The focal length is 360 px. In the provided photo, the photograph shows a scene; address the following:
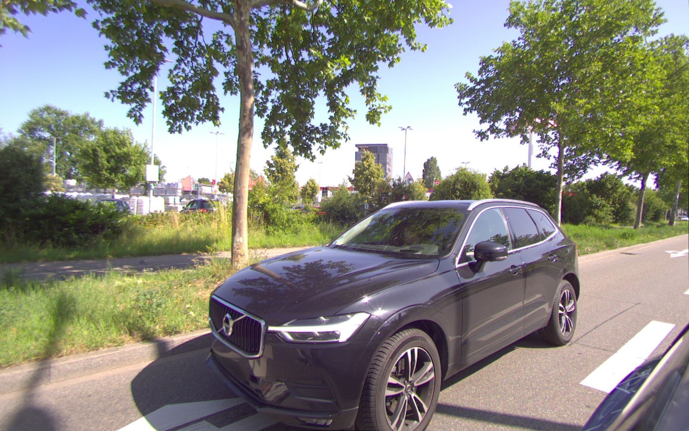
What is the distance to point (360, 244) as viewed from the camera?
4.01 metres

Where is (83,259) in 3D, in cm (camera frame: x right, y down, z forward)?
(-696, 124, 967)

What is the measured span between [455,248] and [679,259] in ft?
42.7

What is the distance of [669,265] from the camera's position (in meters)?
10.5

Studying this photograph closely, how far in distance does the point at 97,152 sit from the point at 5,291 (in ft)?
90.0

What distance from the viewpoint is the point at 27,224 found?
1027 cm

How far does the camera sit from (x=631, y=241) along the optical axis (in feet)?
54.2

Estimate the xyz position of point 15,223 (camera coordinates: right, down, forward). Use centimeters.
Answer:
(-913, 32, 1004)

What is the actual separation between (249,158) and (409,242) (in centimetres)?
317

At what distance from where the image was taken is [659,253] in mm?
13933

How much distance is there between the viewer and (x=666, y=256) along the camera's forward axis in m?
13.0

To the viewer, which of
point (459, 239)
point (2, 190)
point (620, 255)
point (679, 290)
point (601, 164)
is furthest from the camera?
point (601, 164)

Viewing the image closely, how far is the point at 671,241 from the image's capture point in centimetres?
1970

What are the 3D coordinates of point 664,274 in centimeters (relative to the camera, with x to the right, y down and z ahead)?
(820, 153, 901)

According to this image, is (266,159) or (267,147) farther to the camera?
(266,159)

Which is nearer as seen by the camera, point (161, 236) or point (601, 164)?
point (161, 236)

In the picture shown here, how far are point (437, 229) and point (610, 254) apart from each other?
12.9 meters

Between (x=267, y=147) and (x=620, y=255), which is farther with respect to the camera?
(x=620, y=255)

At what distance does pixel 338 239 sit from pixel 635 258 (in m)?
13.0

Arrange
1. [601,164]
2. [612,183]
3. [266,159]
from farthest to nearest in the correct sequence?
[612,183] > [601,164] > [266,159]

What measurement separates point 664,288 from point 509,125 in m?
10.9

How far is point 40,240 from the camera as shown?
10233 mm

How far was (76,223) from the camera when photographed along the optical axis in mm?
10566
